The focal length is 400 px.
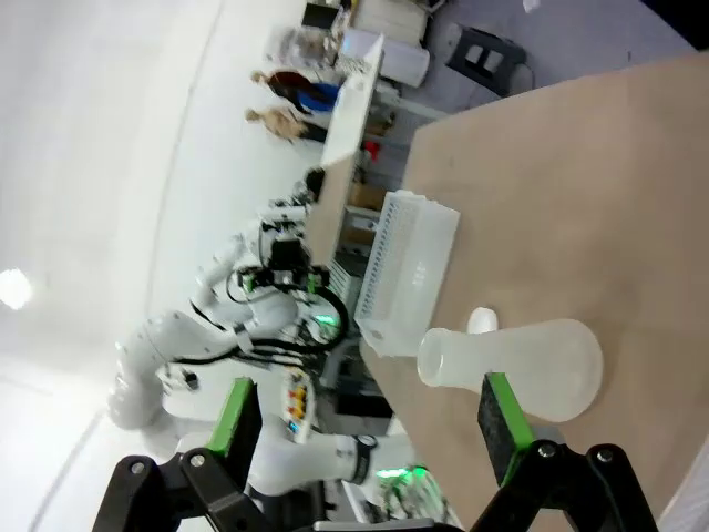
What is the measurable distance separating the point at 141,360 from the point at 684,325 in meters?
0.875

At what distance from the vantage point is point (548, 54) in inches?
65.09

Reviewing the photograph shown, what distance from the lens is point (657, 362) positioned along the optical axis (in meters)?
0.265

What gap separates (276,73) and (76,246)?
124.51 inches

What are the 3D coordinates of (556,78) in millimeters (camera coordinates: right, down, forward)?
(941, -912, 1586)

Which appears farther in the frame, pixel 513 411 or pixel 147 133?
pixel 147 133

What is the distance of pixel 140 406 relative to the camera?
721 millimetres

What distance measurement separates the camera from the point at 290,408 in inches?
84.93

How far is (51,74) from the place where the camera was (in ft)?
11.437

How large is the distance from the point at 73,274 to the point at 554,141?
17.419 feet

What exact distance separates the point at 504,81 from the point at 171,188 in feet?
12.339

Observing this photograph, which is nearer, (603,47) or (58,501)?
(603,47)

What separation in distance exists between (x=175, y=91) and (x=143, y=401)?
170.02 inches

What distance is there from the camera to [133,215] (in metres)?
4.216

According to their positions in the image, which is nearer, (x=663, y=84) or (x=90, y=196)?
(x=663, y=84)

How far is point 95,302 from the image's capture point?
4.314 m

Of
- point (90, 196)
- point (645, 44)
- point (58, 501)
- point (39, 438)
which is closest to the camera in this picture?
point (645, 44)

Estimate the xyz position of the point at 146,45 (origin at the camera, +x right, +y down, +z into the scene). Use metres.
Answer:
(-2.456, -2.631, 3.726)

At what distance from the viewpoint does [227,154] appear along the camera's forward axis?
14.124 ft

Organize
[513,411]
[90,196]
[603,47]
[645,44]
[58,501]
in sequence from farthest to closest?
[90,196] > [58,501] > [603,47] > [645,44] > [513,411]

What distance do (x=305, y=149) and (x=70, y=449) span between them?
12.963ft

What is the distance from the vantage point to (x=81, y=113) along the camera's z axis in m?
3.739

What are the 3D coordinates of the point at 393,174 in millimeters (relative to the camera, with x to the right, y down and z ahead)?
(346, -916, 3723)
